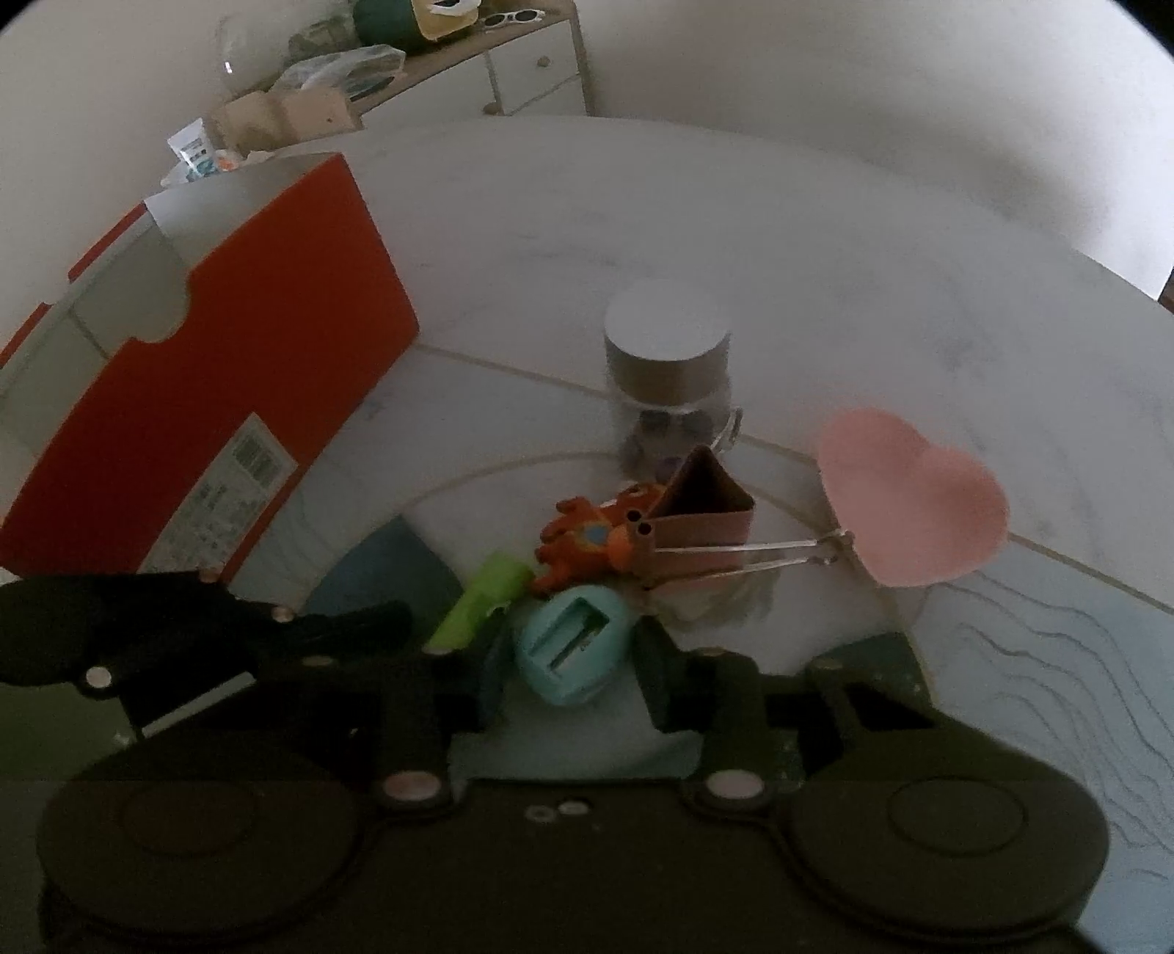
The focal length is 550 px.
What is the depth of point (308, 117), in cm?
52.5
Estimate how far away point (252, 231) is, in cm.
16.1
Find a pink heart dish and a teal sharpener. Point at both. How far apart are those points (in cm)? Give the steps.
Pink heart dish: at (923, 511), depth ≈ 16.0 cm
Teal sharpener: at (572, 643), depth ≈ 14.5 cm
Gap across the image ≈ 12.4 cm
Depth gap = 16.0 - 14.5 = 1.5 cm
Distance = √(gap across the image² + depth gap²) = √(12.4² + 1.5²) = 12.5 cm
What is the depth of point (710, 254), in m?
0.270
